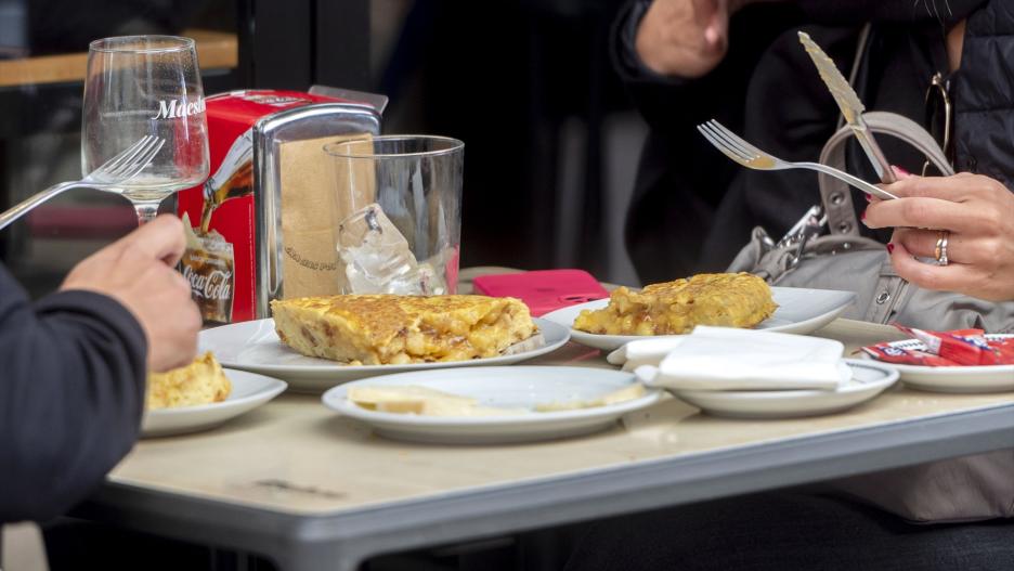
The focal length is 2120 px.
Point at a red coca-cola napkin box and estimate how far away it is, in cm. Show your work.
Location: (255, 190)
Edge pixels: (205, 320), (300, 92)
Size in the image = √((300 - 205)² + (320 - 92)²) = 247 px
Actual size ≈ 14.5 cm
Distance = focal length × actual size / size in the image = 2120 × 14.5 / 247 = 124.5 cm
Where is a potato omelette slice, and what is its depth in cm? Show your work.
Location: (401, 327)
Edge pixels: (275, 327), (535, 327)
Size in the image = 535 - 275 = 260 px
Actual size ≈ 13.4 cm
Distance = focal length × actual size / size in the image = 2120 × 13.4 / 260 = 109.3 cm
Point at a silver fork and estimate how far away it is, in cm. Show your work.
Location: (771, 160)
Edge pixels: (698, 130), (895, 197)
Size in the image = √((895 - 698)² + (197 - 130)²) = 208 px
Actual size ≈ 12.0 cm
Distance = focal length × actual size / size in the image = 2120 × 12.0 / 208 = 122.3 cm
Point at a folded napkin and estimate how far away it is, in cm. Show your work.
Location: (738, 361)
Edge pixels: (610, 361), (846, 365)
Size in the image = √((846 - 610)² + (365 - 361)²) = 236 px
Actual size ≈ 11.1 cm
Distance = focal length × actual size / size in the image = 2120 × 11.1 / 236 = 99.7 cm
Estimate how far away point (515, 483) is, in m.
0.916
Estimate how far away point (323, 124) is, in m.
1.263
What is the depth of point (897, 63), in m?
1.534
